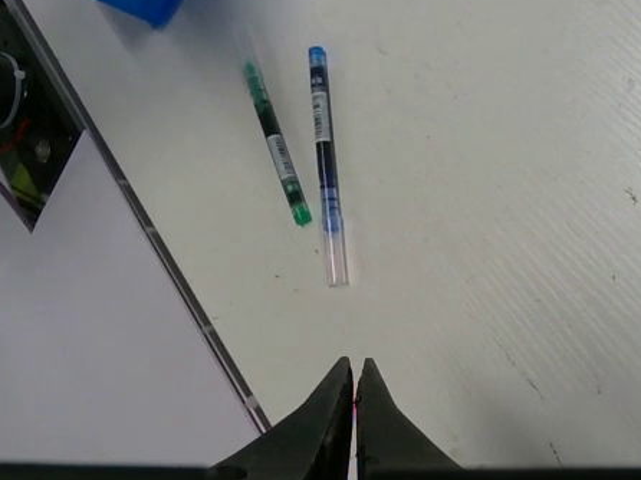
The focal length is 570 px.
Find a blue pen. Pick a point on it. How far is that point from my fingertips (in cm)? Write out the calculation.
Where the fingertips would meet: pixel (356, 371), depth ≈ 14.9 cm
Blue pen: pixel (332, 224), depth ≈ 32.8 cm
Ahead = object depth - fingertip depth = 32.8 - 14.9 = 17.9 cm
Right of the fingertips ≈ -2.1 cm
Down from the fingertips ≈ -6.5 cm
Distance = sqrt(ahead^2 + right^2 + down^2) = sqrt(17.9^2 + (-2.1)^2 + (-6.5)^2) = 19.2 cm
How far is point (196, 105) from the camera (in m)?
0.396
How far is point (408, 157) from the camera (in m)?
0.307
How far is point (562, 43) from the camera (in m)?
0.263
